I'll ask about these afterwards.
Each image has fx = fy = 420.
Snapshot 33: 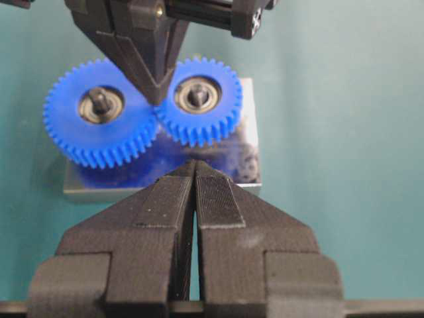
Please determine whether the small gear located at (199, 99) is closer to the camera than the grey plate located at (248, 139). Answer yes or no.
Yes.

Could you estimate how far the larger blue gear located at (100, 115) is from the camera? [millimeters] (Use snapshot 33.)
283

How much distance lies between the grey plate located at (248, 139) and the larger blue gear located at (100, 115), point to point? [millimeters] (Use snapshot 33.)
111

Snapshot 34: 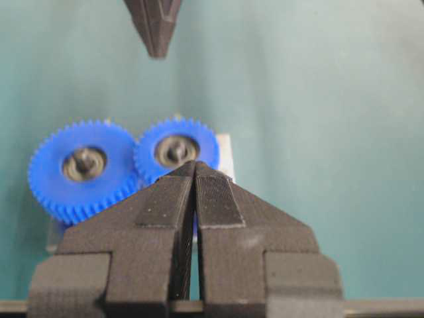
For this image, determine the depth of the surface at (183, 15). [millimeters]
502

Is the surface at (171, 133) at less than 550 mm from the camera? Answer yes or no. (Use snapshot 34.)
Yes.

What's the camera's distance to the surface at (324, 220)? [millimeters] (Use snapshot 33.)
312

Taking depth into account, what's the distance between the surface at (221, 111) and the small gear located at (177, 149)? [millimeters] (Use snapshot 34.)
138

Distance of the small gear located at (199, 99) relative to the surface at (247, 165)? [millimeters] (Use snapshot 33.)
69

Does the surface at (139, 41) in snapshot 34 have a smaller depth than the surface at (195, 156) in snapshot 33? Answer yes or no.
No.

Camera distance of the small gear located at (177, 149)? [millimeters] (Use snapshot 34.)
285

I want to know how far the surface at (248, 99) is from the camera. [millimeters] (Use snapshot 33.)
340

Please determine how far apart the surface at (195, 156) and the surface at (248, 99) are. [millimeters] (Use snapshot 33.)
68

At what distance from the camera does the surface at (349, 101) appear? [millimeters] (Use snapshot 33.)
361

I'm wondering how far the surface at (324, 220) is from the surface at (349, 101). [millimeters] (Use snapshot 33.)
112

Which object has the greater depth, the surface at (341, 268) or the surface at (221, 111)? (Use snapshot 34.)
surface at (221, 111)

